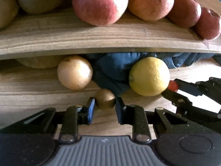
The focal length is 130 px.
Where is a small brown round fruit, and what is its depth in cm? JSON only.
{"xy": [104, 101], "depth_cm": 13.6}
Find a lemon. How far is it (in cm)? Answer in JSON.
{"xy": [149, 76], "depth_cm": 15.4}
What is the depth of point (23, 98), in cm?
15.2
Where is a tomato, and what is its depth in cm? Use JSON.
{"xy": [172, 85], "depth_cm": 18.5}
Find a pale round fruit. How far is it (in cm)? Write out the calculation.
Location: (74, 72)
Endpoints: (58, 66), (91, 79)
Size in pixels = sqrt((91 - 58)**2 + (79 - 66)**2) = 35 px
Real size ~ 4.5 cm
Depth = focal length * real size / size in pixels = 130 * 4.5 / 35 = 16.7 cm
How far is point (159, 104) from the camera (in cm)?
18.6
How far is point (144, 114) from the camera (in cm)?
8.5
